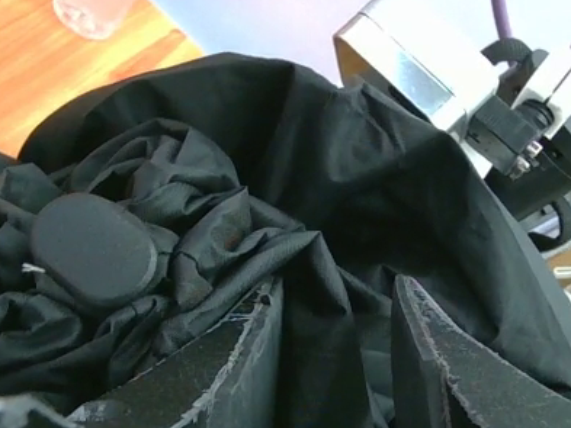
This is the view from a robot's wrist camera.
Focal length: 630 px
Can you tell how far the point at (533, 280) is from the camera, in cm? 14.1 centimetres
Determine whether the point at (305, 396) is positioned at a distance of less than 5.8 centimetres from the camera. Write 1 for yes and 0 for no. 0
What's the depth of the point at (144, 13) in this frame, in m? 0.743 metres
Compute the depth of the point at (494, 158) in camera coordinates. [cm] 17.3 centimetres
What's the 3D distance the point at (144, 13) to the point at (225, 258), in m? 0.679 metres
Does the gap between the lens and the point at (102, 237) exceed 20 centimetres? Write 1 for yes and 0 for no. 0
